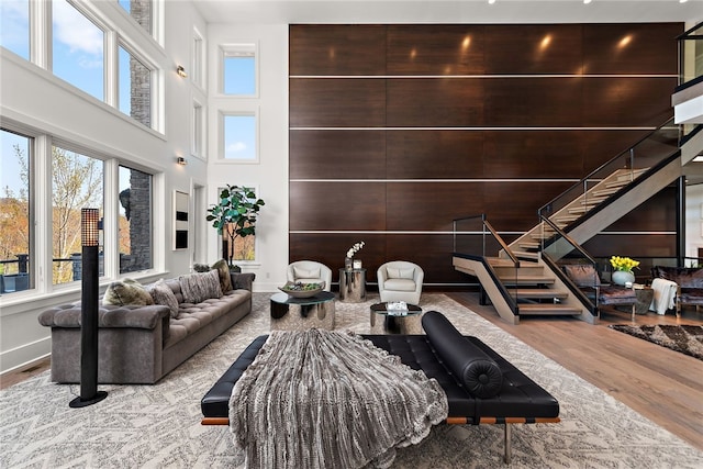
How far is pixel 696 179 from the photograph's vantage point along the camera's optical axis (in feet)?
24.2

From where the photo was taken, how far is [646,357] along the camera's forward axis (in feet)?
11.2

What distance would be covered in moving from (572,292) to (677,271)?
191 cm

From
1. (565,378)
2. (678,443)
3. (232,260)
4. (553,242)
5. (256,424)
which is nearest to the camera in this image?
(256,424)

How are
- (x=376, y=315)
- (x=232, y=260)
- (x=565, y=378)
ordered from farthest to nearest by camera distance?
(x=232, y=260), (x=376, y=315), (x=565, y=378)

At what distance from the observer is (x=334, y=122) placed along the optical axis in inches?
282

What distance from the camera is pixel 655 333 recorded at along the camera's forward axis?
13.7 feet

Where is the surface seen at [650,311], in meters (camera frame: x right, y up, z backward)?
(4.91, -1.26, -5.31)

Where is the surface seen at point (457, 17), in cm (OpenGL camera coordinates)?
(226, 463, -689)

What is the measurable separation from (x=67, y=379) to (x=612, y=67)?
10418 mm

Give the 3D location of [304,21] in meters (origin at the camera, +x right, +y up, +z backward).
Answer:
(-1.02, 4.64, -7.05)

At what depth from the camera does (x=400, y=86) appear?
712 centimetres

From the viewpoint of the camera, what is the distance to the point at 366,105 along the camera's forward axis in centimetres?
714

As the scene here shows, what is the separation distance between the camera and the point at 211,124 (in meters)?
7.26

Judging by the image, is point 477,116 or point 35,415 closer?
point 35,415

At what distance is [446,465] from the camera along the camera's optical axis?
182cm

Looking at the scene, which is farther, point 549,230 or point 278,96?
point 278,96

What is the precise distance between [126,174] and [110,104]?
0.98 meters

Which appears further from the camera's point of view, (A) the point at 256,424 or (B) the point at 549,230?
(B) the point at 549,230

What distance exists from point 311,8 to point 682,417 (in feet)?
26.3

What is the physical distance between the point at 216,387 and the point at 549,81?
8.48 meters

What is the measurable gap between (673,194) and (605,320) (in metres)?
4.38

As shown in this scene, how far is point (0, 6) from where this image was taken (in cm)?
306
